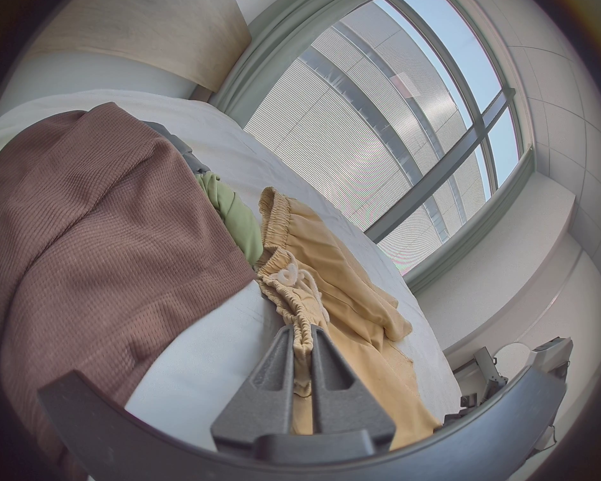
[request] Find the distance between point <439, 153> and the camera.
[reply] 42.1 inches.
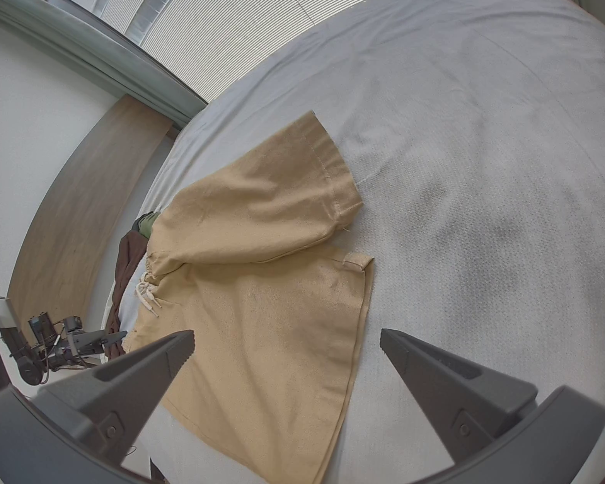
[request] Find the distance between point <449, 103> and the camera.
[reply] 5.8 inches.
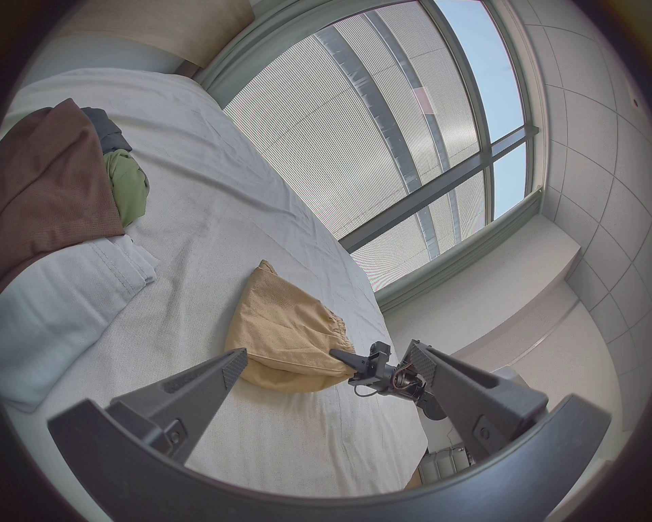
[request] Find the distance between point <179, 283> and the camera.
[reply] 8.3 inches.
